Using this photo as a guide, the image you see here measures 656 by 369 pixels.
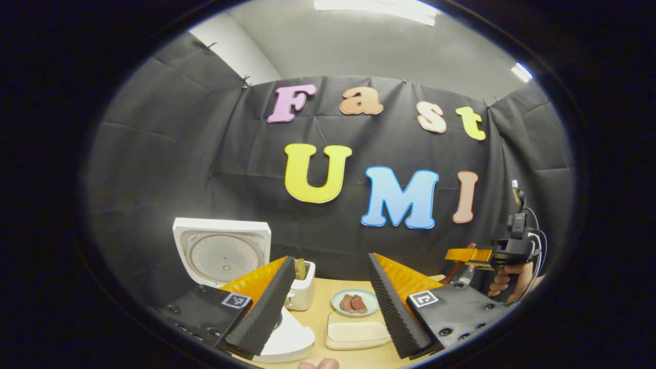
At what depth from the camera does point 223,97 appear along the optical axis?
0.812 meters

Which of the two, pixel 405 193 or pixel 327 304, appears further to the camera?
pixel 405 193

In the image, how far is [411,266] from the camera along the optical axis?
2.273 feet

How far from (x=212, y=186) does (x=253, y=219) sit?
38.5 cm

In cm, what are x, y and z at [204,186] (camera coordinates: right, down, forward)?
(-75.5, 0.0, 78.0)

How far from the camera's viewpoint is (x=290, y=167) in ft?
2.696

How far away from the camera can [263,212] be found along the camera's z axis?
32.10 inches

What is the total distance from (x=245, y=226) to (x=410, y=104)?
3.442 feet

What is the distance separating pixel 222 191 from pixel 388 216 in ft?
3.104

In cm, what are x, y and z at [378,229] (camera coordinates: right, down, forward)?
(23.8, 23.5, 73.7)

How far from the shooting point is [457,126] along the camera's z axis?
66.9 cm

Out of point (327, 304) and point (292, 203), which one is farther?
point (292, 203)

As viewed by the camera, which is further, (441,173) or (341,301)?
(441,173)

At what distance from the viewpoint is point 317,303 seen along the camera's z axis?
1.780ft

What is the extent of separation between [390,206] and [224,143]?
1086 millimetres

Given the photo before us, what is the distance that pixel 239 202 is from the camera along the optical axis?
0.835 m

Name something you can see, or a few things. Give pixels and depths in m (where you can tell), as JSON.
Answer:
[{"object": "pale rectangular tray", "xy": [356, 335]}, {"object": "small plate", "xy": [354, 303], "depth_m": 0.508}, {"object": "wooden table", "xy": [321, 312]}, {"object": "white toaster", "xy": [301, 292], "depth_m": 0.458}, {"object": "rice cooker", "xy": [225, 256], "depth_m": 0.342}]

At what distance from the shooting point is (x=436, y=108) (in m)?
0.726
